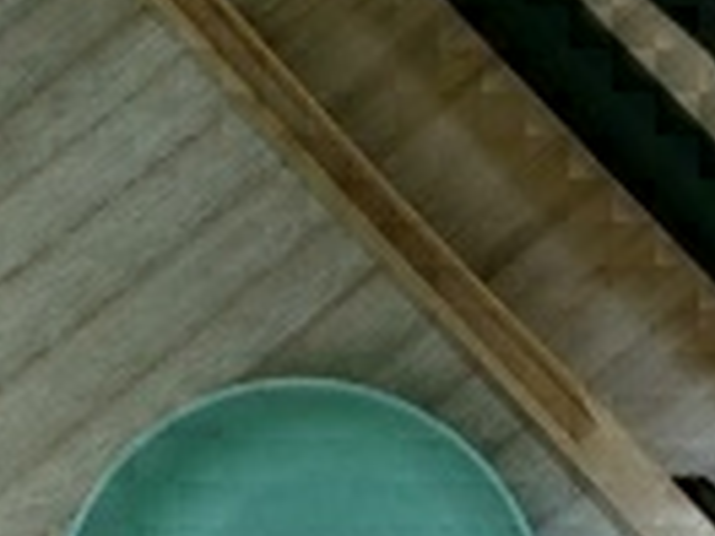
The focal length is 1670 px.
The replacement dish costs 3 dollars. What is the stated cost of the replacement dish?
3 dollars

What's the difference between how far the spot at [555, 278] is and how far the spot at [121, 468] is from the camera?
62 mm

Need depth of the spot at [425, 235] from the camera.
353 mm

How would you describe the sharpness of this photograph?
The photograph is blurry, with little fine detail visible.

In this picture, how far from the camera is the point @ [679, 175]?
363 mm

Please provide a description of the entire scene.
A light wooden strip with a recessed groove runs diagonally across the view, over a greyish-brown wooden surface marked with parallel lines. The upper part of a round green object resembling a plate or bowl appears at the bottom edge. Dark shapes are visible at the upper right, and a small dark shape lies near the lower right edge.

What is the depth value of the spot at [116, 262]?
440 mm

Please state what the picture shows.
The picture shows part of a round green dish-like object and a long strip of wood with a groove, against a wooden surface with parallel lines.

